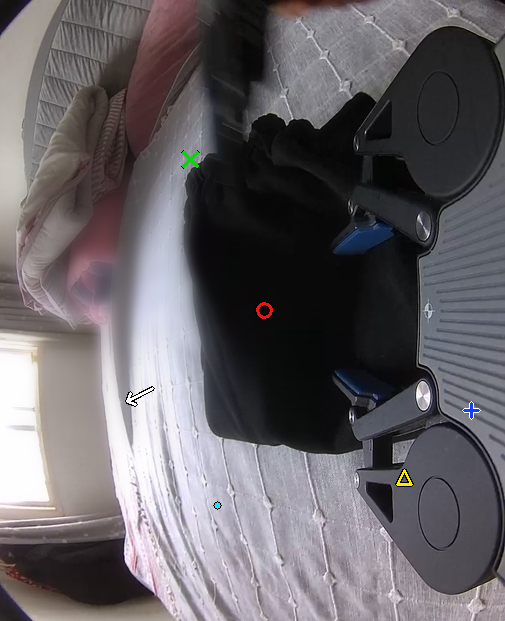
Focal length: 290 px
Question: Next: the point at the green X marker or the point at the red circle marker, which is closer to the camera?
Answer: the point at the red circle marker

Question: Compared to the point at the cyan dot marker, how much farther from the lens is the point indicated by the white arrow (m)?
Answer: approximately 0.395 meters

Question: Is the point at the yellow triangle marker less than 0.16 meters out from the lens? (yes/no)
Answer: yes

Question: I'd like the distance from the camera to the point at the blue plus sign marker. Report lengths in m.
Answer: approximately 0.045 meters

